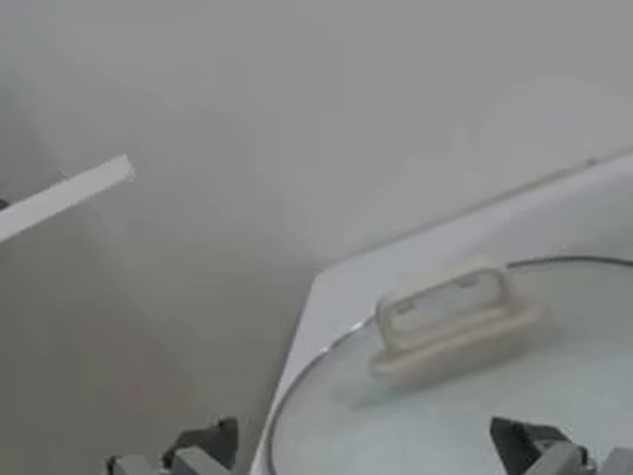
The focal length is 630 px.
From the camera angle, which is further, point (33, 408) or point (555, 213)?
point (33, 408)

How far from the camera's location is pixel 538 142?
688mm

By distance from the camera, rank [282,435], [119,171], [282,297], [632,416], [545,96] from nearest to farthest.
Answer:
[632,416] → [282,435] → [119,171] → [545,96] → [282,297]

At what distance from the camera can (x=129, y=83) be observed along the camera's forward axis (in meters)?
0.723

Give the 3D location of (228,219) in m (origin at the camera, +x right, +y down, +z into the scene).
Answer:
(-0.104, -0.020, 0.758)

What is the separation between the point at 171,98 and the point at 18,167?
0.215 metres

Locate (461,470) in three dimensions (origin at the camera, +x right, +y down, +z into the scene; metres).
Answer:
(0.077, 0.123, 0.324)

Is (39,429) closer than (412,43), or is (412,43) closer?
(412,43)

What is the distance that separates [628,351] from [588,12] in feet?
1.369

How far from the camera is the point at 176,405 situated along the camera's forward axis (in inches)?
33.49

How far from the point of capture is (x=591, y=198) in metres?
0.595

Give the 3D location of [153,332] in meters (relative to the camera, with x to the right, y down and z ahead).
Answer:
(-0.212, 0.124, 0.819)

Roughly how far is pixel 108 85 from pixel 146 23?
8.2cm

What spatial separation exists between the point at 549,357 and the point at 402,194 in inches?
14.33

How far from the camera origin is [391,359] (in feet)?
1.360

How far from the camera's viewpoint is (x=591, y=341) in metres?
0.380

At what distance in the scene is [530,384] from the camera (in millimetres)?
367

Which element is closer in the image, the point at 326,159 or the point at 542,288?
the point at 542,288

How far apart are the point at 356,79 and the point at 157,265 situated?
0.330m

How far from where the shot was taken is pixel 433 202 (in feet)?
2.367

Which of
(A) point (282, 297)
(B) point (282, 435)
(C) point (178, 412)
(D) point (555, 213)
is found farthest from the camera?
(C) point (178, 412)

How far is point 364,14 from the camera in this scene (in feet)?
2.197

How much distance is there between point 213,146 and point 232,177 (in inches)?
1.59
